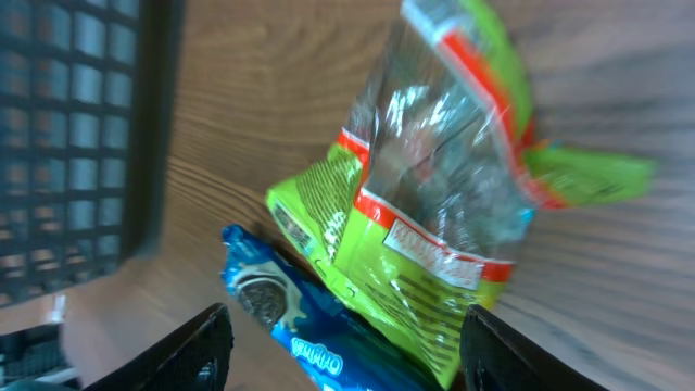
Prompt: What's the distance from my viewpoint to the grey slatted basket @ <90, 49> (m)? Tell me briefly.
Response: Close to 0.265 meters.

Prompt: Do we move right or left to line up with the grey slatted basket @ <90, 49>? Tell me briefly.
Response: Left!

Prompt: Would the gripper still be short of the packet @ <349, 358> after advancing 0.086 meters in the direction it points? True or false?
Response: false

Prompt: on the wrist cam picture how far up or down is the packet @ <349, 358> from where the fingers aim
In m, please. Tell me briefly.
Response: I'd say 0.077 meters down.

